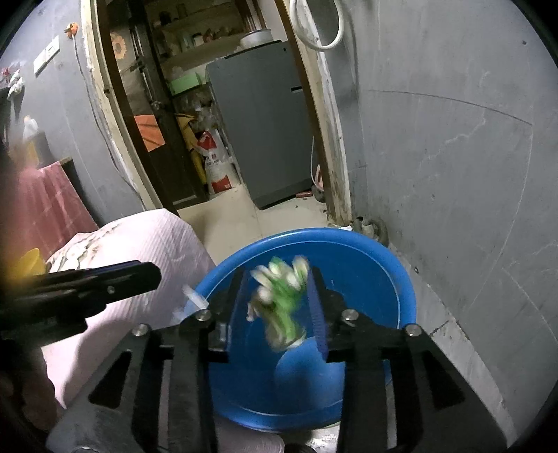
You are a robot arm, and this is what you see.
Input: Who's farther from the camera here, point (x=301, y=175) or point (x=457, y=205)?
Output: point (x=301, y=175)
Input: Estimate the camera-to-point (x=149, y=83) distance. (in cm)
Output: approximately 106.5 cm
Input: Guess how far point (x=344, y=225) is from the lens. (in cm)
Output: approximately 92.5 cm
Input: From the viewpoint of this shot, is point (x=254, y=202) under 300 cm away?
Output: yes
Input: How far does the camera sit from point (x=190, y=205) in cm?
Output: approximately 160.9 cm
